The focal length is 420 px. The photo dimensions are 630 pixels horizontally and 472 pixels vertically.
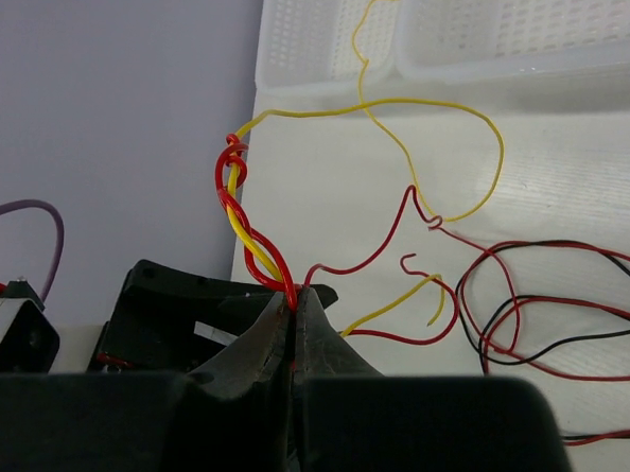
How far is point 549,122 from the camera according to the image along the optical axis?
0.39 meters

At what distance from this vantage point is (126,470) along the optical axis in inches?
1.15

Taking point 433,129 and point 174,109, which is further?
point 174,109

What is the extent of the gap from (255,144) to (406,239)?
0.40 m

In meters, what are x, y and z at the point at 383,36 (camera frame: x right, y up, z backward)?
(0.088, 0.257, -0.543)

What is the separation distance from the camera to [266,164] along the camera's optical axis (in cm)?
75.1

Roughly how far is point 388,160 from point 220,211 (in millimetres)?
421

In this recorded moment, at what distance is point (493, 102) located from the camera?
429 millimetres

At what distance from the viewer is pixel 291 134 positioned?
0.70 m

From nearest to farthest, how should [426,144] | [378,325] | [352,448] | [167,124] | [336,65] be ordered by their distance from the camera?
[352,448] < [426,144] < [378,325] < [336,65] < [167,124]

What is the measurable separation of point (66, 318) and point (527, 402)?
0.82 metres

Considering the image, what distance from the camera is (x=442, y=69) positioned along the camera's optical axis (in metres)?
0.35

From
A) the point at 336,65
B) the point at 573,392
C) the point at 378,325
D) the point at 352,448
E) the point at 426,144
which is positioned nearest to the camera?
the point at 352,448

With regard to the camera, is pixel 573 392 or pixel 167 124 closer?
pixel 573 392

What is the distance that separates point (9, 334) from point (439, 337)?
15.83 inches

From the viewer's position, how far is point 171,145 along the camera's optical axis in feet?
2.48

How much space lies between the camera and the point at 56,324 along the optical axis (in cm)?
70.3

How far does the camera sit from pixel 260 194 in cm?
76.3

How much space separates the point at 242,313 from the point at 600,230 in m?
0.30

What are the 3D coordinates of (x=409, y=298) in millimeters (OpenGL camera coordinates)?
(114, -75, -502)

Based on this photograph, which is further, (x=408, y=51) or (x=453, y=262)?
(x=453, y=262)

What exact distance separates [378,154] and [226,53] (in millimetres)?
409

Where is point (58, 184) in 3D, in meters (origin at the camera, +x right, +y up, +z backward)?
(-0.410, 0.083, -0.664)
